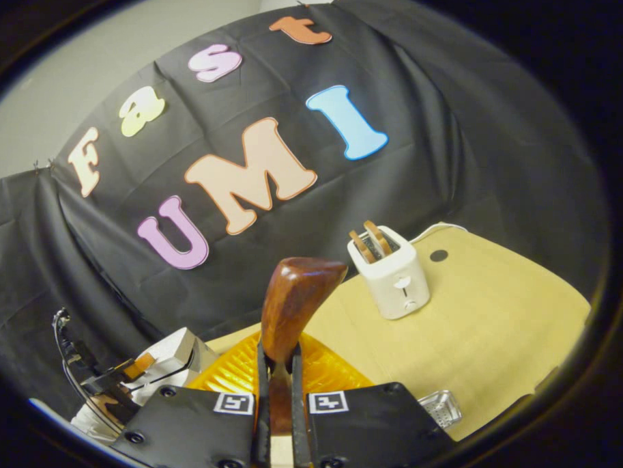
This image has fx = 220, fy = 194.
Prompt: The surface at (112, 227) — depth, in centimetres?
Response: About 65.0 cm.

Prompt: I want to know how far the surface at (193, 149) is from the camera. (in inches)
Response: It's 24.3 in away.

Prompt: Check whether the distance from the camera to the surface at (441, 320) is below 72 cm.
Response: Yes

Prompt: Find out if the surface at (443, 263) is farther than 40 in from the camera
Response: No

